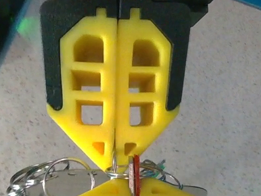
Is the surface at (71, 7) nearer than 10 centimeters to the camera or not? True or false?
True.
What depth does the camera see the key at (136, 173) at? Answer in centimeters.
Roughly 8.4 centimeters.
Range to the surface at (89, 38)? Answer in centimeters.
Roughly 9.2 centimeters.
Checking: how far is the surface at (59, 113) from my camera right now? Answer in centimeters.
Roughly 9.6 centimeters.
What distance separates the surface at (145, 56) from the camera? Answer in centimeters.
Roughly 10.4 centimeters.
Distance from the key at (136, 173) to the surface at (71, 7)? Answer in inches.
Roughly 2.3 inches.
